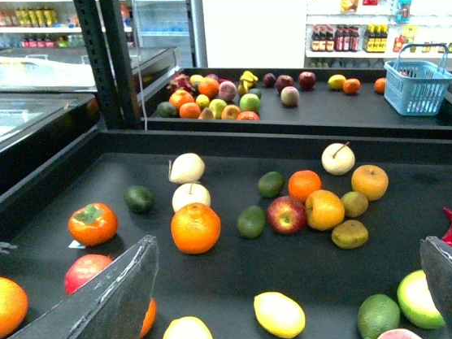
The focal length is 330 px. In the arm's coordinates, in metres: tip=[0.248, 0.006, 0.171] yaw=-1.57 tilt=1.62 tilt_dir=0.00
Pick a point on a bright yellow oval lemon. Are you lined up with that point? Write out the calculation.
Bright yellow oval lemon: at (278, 315)
Where the gripper would land if lowered vertically: below the image
Gap right in the image ≈ 0.009 m
Gap up in the image ≈ 0.260 m
Image right, in the arm's axes = (cos(yaw), sin(yaw)) = (cos(-1.57), sin(-1.57)) = (0.001, -1.000)
Image up, in the arm's axes = (-sin(yaw), cos(yaw)) = (1.000, 0.001)
Move = gap right × image right + gap up × image up = 0.009 × (0.001, -1.000) + 0.260 × (1.000, 0.001) = (0.260, -0.009) m
Goal = tip + move = (0.248, 0.006) + (0.260, -0.009) = (0.508, -0.003) m
Distance to move = √(0.260² + (-0.009)²) = 0.260 m
Lined up (within 0.02 m)? 0.260 ≥ 0.02, so no
